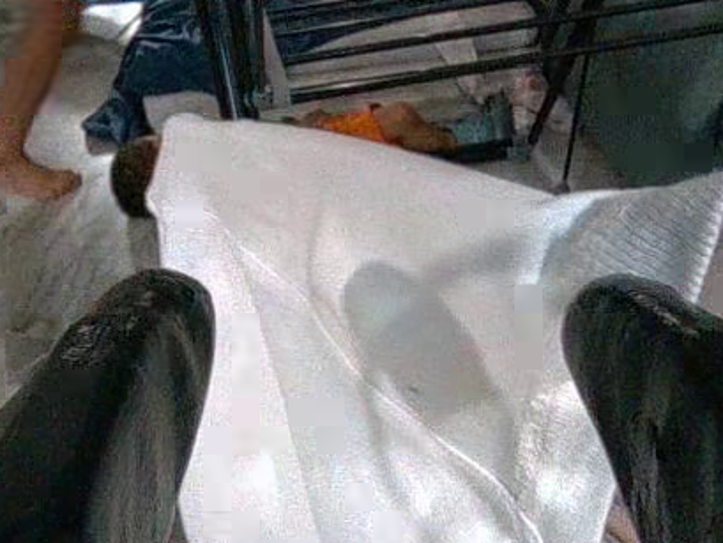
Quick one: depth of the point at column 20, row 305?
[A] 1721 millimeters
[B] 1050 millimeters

B

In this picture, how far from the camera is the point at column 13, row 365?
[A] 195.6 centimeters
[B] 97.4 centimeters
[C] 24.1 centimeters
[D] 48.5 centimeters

B

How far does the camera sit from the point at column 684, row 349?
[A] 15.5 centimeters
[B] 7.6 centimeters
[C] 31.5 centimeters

B

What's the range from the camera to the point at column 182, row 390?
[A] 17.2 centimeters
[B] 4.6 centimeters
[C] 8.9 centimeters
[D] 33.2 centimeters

C

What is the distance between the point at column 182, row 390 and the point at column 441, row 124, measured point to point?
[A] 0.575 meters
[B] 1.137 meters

B

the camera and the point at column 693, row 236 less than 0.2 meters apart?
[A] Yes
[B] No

A

